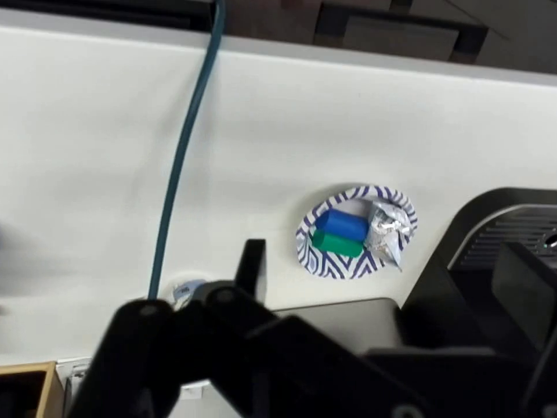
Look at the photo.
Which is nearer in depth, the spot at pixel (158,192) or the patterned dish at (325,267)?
spot at pixel (158,192)
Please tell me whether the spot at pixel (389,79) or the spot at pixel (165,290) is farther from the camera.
spot at pixel (165,290)
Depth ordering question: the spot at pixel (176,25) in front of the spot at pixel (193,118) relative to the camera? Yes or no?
No
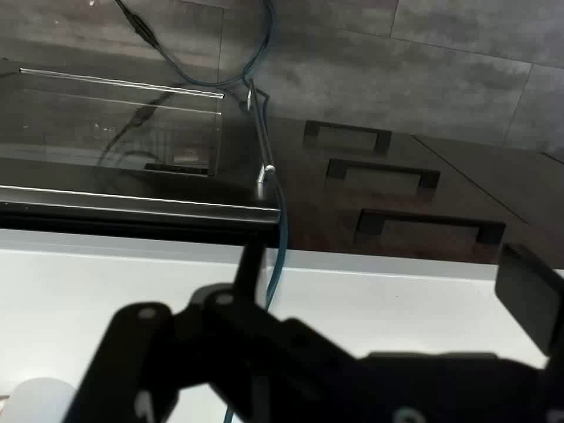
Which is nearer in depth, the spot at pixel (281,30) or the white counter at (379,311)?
white counter at (379,311)
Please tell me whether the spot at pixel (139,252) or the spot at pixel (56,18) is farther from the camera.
spot at pixel (56,18)
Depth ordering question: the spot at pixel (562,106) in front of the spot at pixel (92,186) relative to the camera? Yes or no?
No
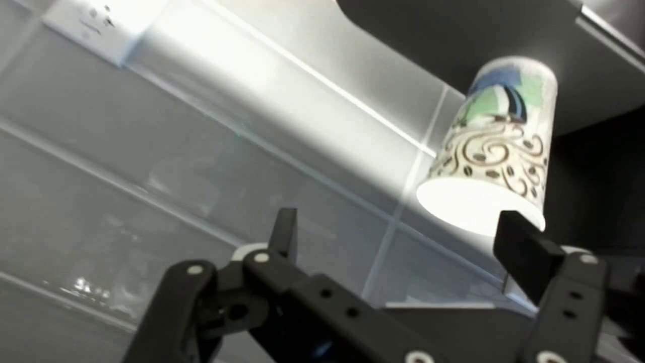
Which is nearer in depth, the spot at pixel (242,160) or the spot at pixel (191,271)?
spot at pixel (191,271)
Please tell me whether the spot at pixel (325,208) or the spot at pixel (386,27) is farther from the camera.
spot at pixel (325,208)
